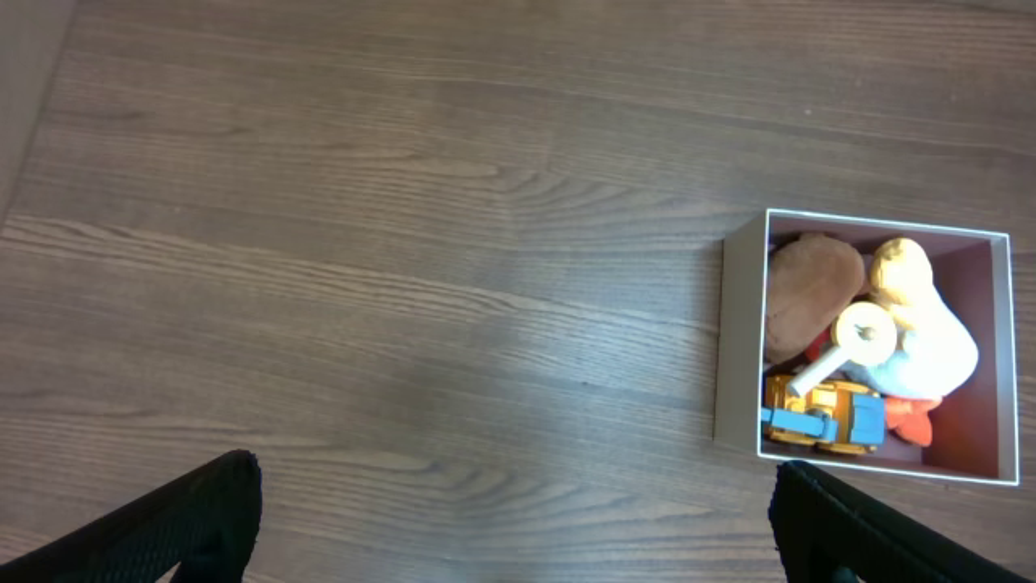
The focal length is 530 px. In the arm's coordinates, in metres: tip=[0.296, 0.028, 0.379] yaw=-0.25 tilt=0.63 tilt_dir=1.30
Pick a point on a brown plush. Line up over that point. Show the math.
Brown plush: at (815, 282)
Spot straight below the gripper: (511, 405)
Gap right in the image ≈ 0.243 m
Gap up in the image ≈ 0.101 m
Image right, in the arm's axes = (cos(yaw), sin(yaw)) = (cos(-0.25), sin(-0.25)) = (0.969, -0.247)
Image up, in the arm's axes = (-sin(yaw), cos(yaw)) = (0.247, 0.969)
Move = gap right * image right + gap up * image up = 0.243 * (0.969, -0.247) + 0.101 * (0.247, 0.969) = (0.260, 0.038) m
New position = tip + move = (0.296, 0.028) + (0.260, 0.038) = (0.556, 0.066) m
Distance to move = sqrt(0.260^2 + 0.038^2) = 0.263 m
Lined up before the move (within 0.02 m)? 0.263 >= 0.02, so no
